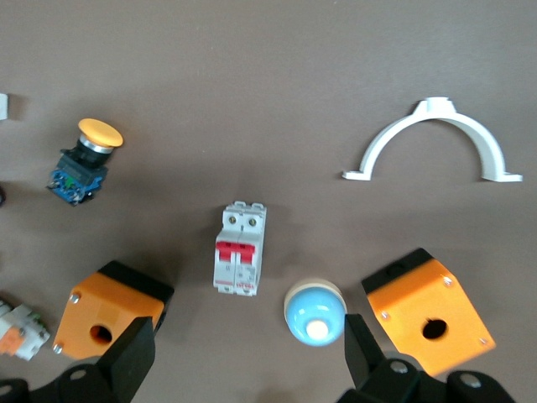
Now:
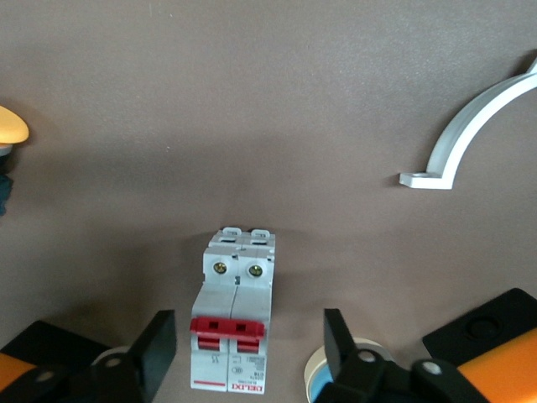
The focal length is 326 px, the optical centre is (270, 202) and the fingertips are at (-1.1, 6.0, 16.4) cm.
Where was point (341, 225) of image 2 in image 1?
[307, 202]
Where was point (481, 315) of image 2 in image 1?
[396, 263]
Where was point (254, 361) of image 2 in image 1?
[249, 270]
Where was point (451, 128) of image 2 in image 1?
[371, 144]
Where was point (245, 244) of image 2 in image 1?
[247, 209]
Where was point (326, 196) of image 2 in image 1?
[298, 184]
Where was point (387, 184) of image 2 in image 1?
[335, 177]
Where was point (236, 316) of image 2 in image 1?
[240, 242]
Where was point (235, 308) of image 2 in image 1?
[240, 239]
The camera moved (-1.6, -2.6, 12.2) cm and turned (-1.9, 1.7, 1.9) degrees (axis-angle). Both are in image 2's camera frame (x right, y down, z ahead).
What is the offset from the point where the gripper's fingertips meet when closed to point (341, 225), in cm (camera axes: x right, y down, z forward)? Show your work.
In image 1: (307, 202)
Lens distortion: small
Corrected for the turn = (307, 202) rotated by (1.9, -1.7, -1.9) degrees = (297, 190)
Disparity in x = 297 − 341 = -44 px
Pixels from centre = 297 − 270 = 27 px
Depth = (focal length × move right − pixels from centre × move ahead) / disparity = (326 × (-1.6) − 27 × 12.2) / (-44) = (-521.6 − 329.4) / (-44) = -851 / (-44) = 19.3 cm
Right of the camera = (x − centre x) × depth / focal length = (341 − 270) × 19.3 / 326 = 4.2 cm
Down from the camera = (y − centre y) × depth / focal length = (225 − 202) × 19.3 / 326 = 1.4 cm
Offset = (right, down, depth) − fingertips = (4.2, 1.4, 19.3) − (-1.1, 6.0, 16.4) = (5.3, -4.6, 2.9) cm
Is that point where the fingertips would close? no
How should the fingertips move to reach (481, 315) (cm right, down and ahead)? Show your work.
In image 1: (396, 263)
Lens distortion: small
Corrected for the turn = (396, 263) rotated by (1.9, -1.7, -1.9) degrees = (386, 247)
Disparity in x = 386 − 481 = -95 px
Pixels from centre = 386 − 270 = 116 px
Depth = (focal length × move right − pixels from centre × move ahead) / disparity = (326 × (-1.6) − 116 × 12.2) / (-95) = (-521.6 − 1415.2) / (-95) = -1936.8 / (-95) = 20.4 cm
Right of the camera ≈ 13.4 cm
Down from the camera ≈ 7.1 cm
Offset = (right, down, depth) − fingertips = (13.4, 7.1, 20.4) − (-1.1, 6.0, 16.4) = (14.5, 1.1, 4.0) cm
Is that point where the fingertips would close? no
